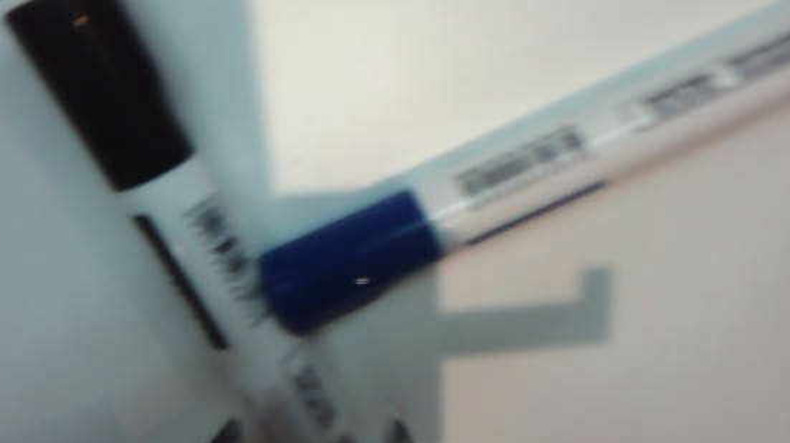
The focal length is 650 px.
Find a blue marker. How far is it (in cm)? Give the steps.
Pixel: (557, 155)
Endpoints: (533, 114), (575, 200)
Size in pixels = sqrt((575 - 533)^2 + (200 - 114)^2) = 96 px
Physical size ≈ 1.8 cm
Depth = focal length * physical size / size in pixels = 650 * 1.8 / 96 = 12.2 cm
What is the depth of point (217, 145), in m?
0.12
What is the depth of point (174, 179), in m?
0.10
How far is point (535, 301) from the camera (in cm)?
14.0
